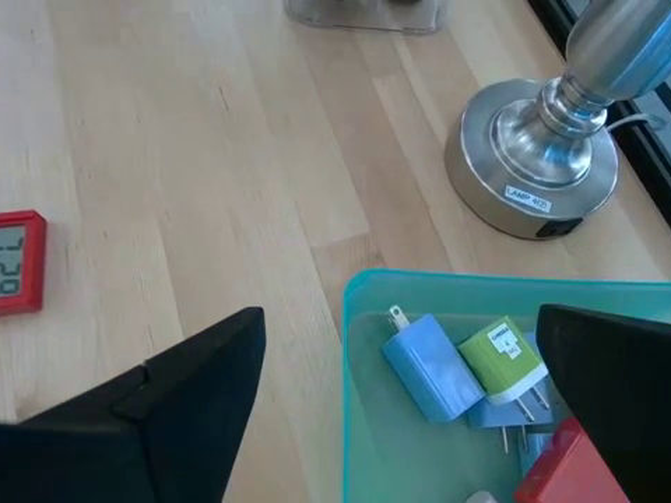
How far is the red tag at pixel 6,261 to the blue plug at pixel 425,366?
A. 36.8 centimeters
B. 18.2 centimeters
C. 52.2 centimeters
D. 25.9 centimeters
D
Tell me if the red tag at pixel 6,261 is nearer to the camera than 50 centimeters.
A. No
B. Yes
B
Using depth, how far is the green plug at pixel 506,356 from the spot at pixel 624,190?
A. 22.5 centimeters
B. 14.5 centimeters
A
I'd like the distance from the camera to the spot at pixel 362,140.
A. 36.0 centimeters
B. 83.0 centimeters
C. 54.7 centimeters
A
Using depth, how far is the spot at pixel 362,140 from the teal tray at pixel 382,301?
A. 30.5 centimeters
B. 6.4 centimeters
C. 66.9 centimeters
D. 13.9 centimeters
D
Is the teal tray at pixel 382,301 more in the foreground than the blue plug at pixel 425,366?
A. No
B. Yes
A
